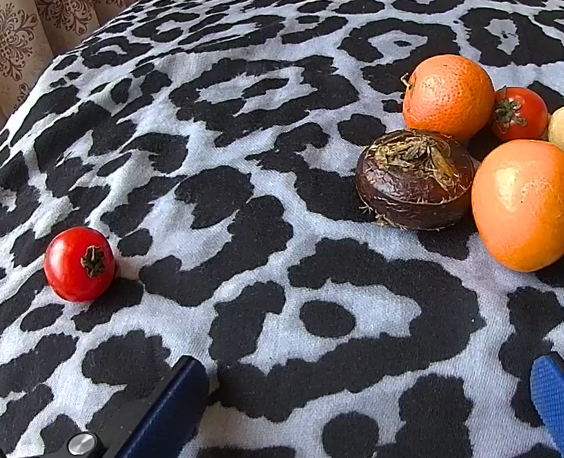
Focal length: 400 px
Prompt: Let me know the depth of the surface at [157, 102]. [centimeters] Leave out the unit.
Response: 21.1

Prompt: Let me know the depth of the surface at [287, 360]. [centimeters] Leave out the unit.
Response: 11.2

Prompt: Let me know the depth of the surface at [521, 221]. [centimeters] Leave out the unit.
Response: 9.7

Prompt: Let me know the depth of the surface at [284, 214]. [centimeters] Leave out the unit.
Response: 14.6

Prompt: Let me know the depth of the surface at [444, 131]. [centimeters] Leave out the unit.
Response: 13.7

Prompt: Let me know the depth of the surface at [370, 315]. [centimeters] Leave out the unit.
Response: 11.5

